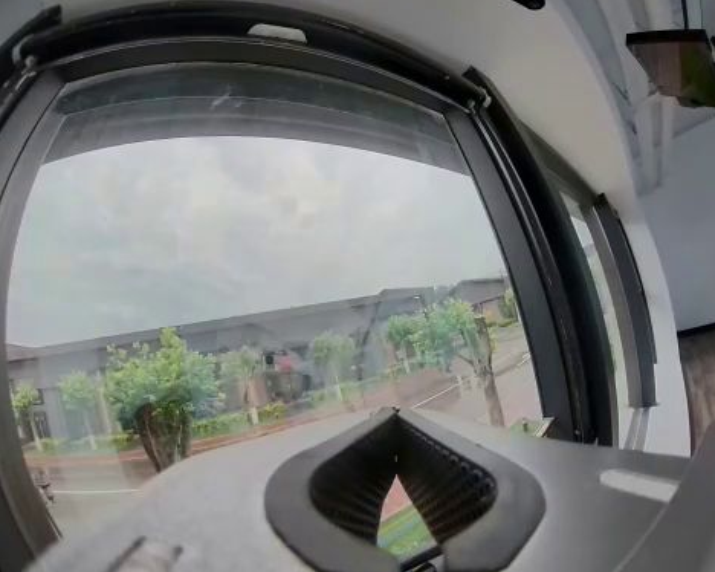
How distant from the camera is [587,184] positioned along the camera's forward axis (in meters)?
0.98

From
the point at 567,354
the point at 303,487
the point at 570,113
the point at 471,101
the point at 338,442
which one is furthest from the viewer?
the point at 570,113

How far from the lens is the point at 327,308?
0.28m

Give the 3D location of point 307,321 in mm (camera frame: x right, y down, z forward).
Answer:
(-59, 42, 270)

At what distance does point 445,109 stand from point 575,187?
111.1 centimetres

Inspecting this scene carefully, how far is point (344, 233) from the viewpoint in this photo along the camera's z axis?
1.011 feet

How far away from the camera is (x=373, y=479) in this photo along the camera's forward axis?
3.09 inches

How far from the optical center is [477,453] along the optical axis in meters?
0.06

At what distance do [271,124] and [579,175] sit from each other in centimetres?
153.6

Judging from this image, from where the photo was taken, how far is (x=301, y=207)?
294 millimetres

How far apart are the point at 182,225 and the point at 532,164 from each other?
55.6 centimetres

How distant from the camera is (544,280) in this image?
0.31 metres

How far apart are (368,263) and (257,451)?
0.867 ft

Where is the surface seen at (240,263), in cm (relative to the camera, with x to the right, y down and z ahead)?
(-13.3, -2.6, 25.4)

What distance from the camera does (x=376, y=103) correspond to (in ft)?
1.26

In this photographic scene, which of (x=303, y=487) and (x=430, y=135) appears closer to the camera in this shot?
(x=303, y=487)

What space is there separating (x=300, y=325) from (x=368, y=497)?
0.21m

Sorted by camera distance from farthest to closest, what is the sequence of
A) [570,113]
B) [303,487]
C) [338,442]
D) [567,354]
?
[570,113]
[567,354]
[338,442]
[303,487]

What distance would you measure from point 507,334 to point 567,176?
111.8 cm

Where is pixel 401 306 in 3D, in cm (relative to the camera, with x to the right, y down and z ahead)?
(6.0, 2.9, 31.6)

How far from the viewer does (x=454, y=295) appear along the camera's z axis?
0.35 meters

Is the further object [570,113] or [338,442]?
[570,113]

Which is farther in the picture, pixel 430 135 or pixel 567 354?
pixel 430 135
